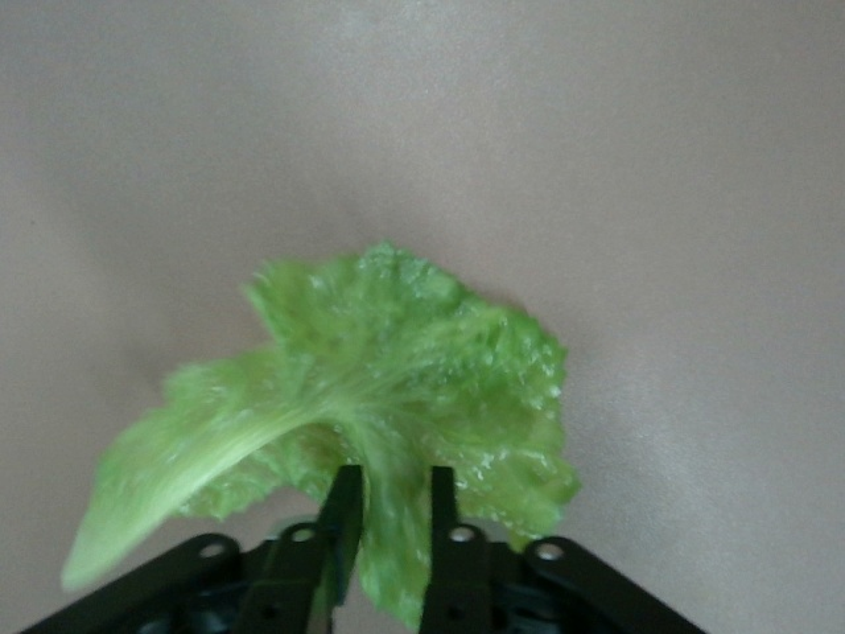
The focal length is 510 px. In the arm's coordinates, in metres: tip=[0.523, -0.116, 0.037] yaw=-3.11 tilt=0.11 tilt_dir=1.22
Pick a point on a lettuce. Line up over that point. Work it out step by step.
Lettuce: pixel (391, 373)
Going straight down, the gripper lands at: (394, 516)
Error right in the picture ≈ -0.002 m
Error up in the picture ≈ 0.044 m
Picture right, in the arm's axes = (cos(yaw), sin(yaw)) = (cos(-3.11), sin(-3.11)) = (-1.000, -0.032)
Picture up, in the arm's axes = (-sin(yaw), cos(yaw)) = (0.032, -1.000)
Move = error right × picture right + error up × picture up = -0.002 × (-1.000, -0.032) + 0.044 × (0.032, -1.000) = (0.003, -0.044) m
New position = tip + move = (0.523, -0.116) + (0.003, -0.044) = (0.526, -0.160) m
Length of the move = √(0.003² + (-0.044)²) = 0.044 m
Lined up before moving (within 0.02 m)? 0.044 ≥ 0.02, so no
